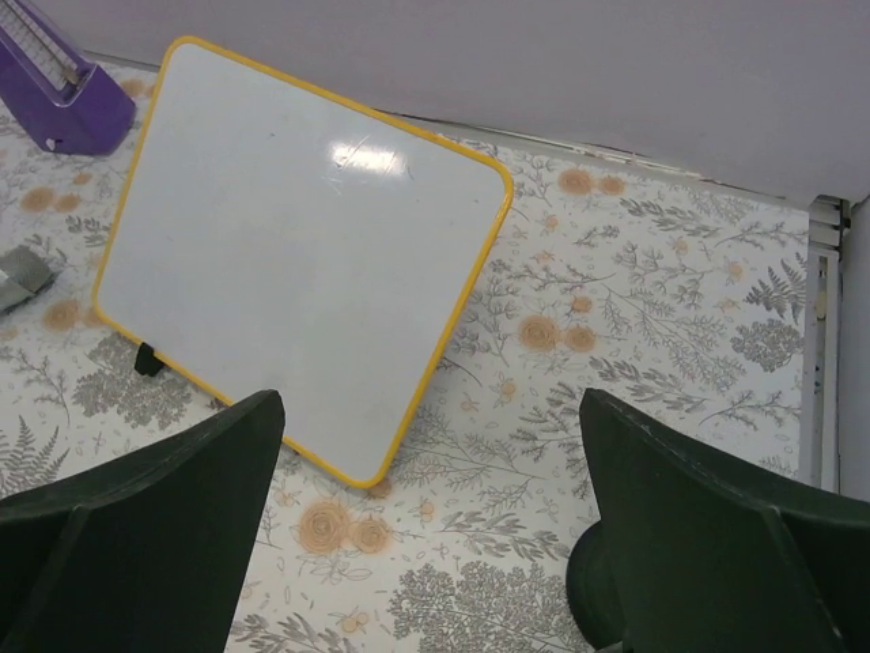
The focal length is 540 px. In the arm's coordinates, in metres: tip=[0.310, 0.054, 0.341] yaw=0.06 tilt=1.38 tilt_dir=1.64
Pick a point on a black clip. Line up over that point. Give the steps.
Black clip: at (150, 363)
Going straight down, the gripper lands at: (453, 549)
Error right in the picture ≈ -0.286 m
Error up in the picture ≈ 0.160 m
Picture right, in the arm's axes = (cos(yaw), sin(yaw)) = (cos(0.06), sin(0.06)) = (0.998, 0.060)
Picture up, in the arm's axes = (-sin(yaw), cos(yaw)) = (-0.060, 0.998)
Move = error right × picture right + error up × picture up = -0.286 × (0.998, 0.060) + 0.160 × (-0.060, 0.998) = (-0.295, 0.143) m
Target = tip + move = (0.310, 0.054) + (-0.295, 0.143) = (0.015, 0.197) m
Length of the move = √((-0.295)² + 0.143²) = 0.328 m
Already lined up (within 0.02 m)? 0.328 ≥ 0.02, so no
